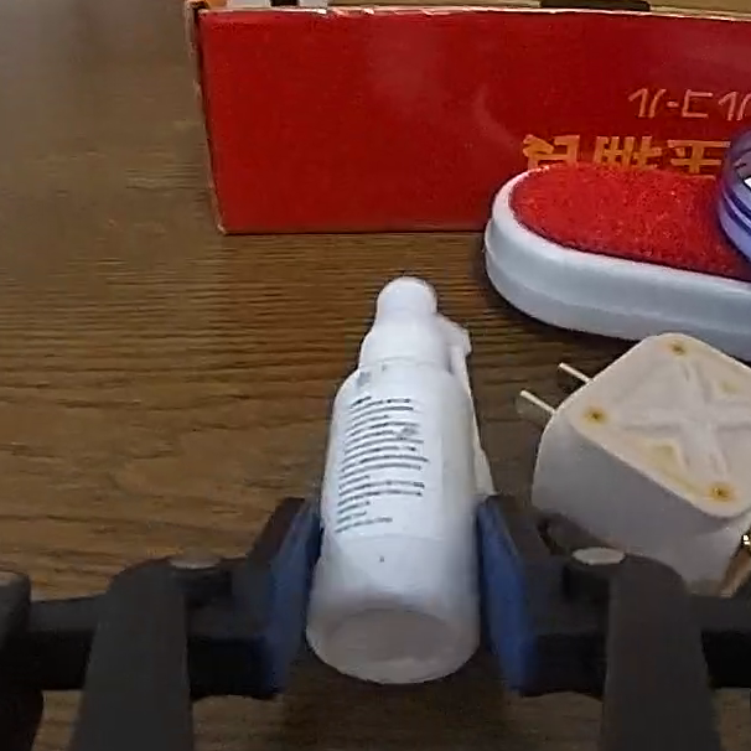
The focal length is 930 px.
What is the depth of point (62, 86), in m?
0.379
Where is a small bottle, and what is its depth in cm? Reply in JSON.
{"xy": [393, 609], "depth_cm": 12.3}
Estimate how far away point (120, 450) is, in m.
0.202
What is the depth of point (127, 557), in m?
0.178
